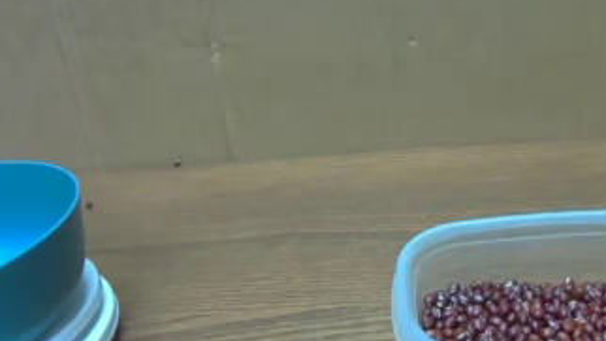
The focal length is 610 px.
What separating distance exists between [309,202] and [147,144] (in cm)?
20.9

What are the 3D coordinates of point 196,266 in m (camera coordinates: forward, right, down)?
(0.481, -0.078, 0.073)

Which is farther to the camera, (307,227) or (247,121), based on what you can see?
(247,121)

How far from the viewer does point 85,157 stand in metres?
0.684

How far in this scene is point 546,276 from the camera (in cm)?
33.7

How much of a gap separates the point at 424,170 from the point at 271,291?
0.210 meters

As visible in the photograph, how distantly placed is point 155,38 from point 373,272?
326mm

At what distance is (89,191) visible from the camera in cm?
64.1

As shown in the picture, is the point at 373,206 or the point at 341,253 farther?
the point at 373,206

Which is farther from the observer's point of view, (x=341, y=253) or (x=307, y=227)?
(x=307, y=227)

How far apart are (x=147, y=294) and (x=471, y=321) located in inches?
9.64

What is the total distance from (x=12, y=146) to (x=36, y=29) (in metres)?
0.135

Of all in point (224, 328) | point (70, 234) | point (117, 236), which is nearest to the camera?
point (70, 234)

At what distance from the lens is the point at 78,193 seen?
0.373 metres

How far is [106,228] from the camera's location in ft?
1.834

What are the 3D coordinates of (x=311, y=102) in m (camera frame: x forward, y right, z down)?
(0.619, 0.011, -0.068)

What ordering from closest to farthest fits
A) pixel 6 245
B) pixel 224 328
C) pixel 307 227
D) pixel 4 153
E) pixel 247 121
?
pixel 224 328 → pixel 6 245 → pixel 307 227 → pixel 247 121 → pixel 4 153

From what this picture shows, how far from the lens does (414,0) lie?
0.558 meters

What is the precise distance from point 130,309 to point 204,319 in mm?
57

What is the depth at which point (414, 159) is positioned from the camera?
59.8 centimetres

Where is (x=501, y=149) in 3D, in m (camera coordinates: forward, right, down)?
(0.593, 0.200, -0.021)

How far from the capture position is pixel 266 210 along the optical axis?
548 mm

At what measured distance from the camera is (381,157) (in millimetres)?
614
